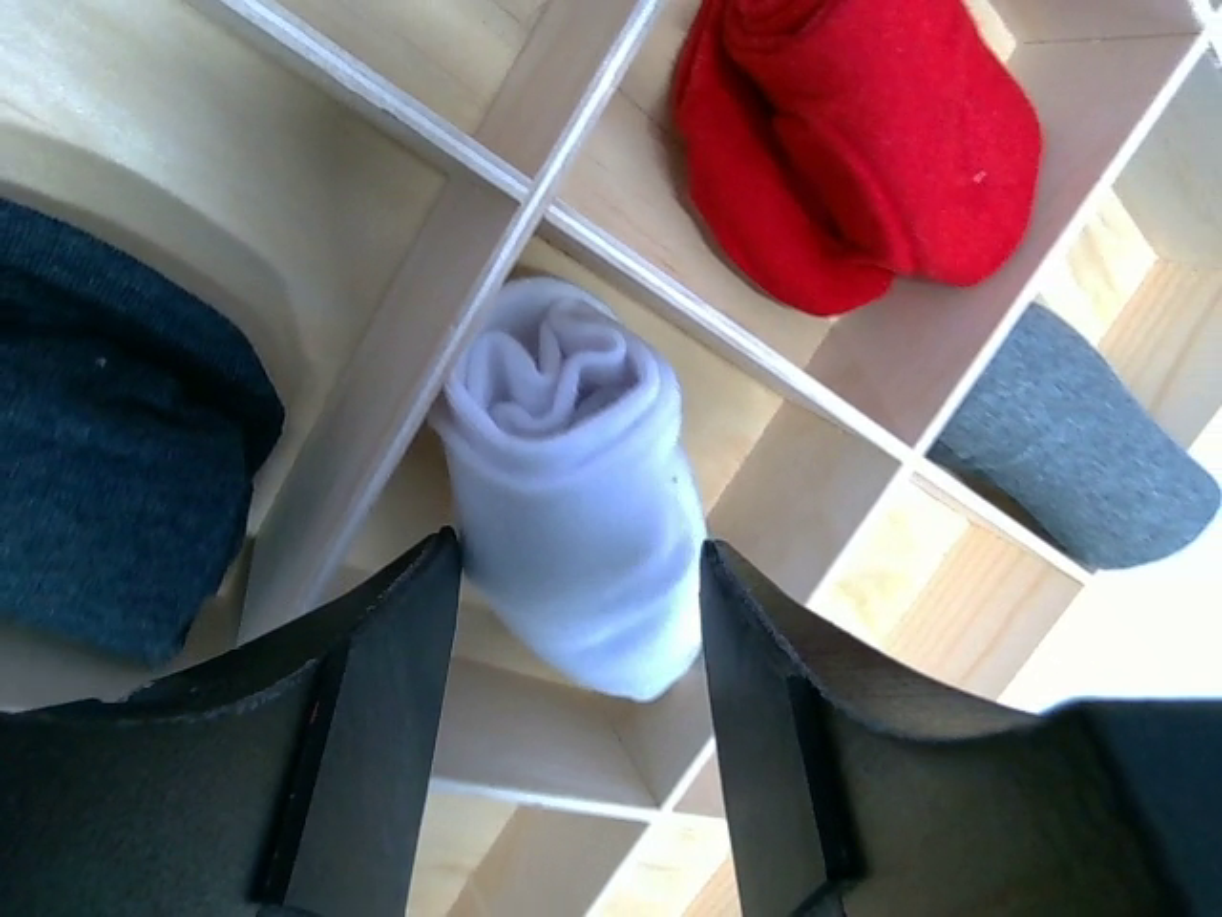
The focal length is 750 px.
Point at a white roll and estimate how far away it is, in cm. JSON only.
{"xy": [573, 507], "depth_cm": 13.4}
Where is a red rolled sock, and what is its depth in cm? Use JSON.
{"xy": [860, 153], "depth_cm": 14.1}
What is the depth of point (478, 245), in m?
0.124
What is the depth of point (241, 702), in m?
0.067
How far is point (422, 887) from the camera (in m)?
0.232
